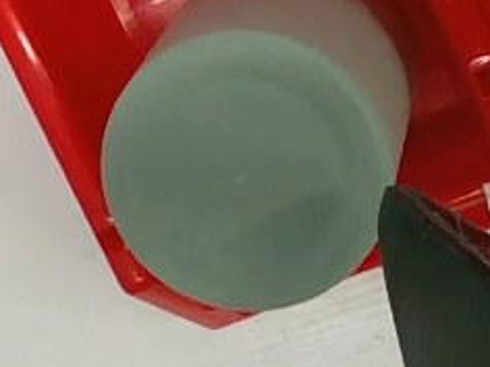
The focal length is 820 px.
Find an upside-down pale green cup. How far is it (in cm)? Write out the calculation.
Location: (254, 129)
Edges: (128, 83), (397, 169)
Size in pixels = √((397 − 128)² + (169 − 83)²) = 282 px
True size ≈ 5.7 cm
Depth = focal length × true size / size in pixels = 820 × 5.7 / 282 = 16.6 cm
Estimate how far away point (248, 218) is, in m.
0.169
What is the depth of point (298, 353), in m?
0.315
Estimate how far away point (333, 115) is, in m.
0.162
